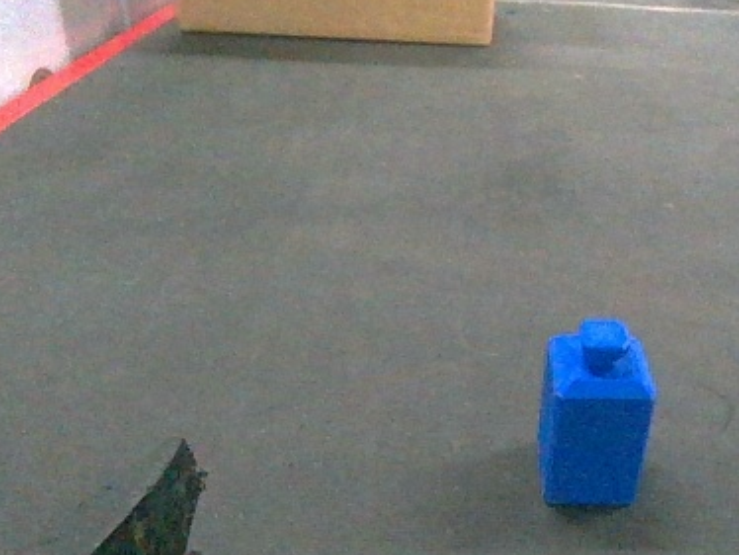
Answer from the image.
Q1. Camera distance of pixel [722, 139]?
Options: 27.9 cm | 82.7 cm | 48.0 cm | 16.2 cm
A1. 82.7 cm

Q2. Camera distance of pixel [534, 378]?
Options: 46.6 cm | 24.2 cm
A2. 46.6 cm

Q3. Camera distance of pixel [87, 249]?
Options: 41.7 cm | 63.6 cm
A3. 63.6 cm

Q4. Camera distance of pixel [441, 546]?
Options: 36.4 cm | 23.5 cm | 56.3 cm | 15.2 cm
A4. 36.4 cm

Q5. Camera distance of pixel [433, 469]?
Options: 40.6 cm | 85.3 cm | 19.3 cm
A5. 40.6 cm

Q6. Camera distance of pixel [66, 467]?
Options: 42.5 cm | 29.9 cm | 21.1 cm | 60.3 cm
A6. 42.5 cm

